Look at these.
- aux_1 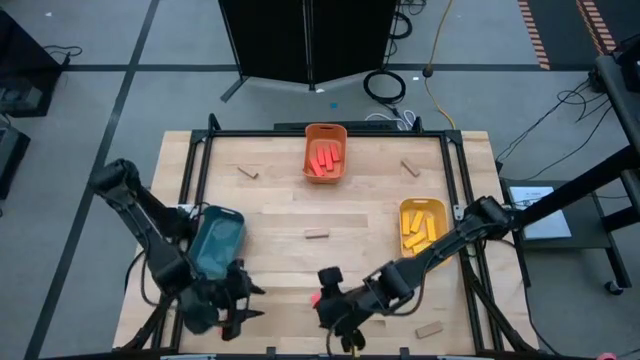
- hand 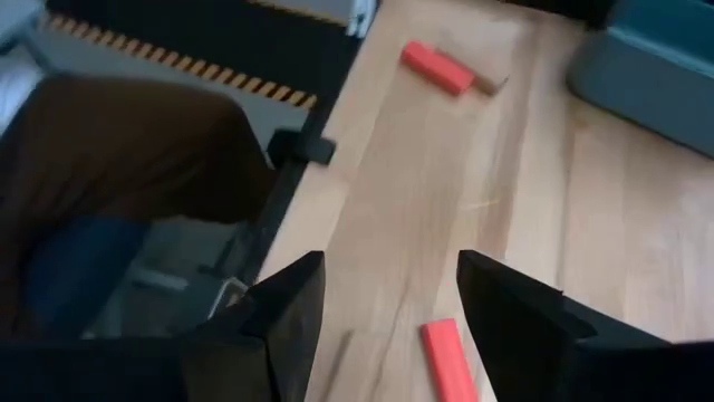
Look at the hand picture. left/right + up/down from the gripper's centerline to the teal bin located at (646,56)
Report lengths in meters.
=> Right: 0.220 metres; up: 0.065 metres
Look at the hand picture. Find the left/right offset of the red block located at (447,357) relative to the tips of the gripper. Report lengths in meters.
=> Right: 0.052 metres
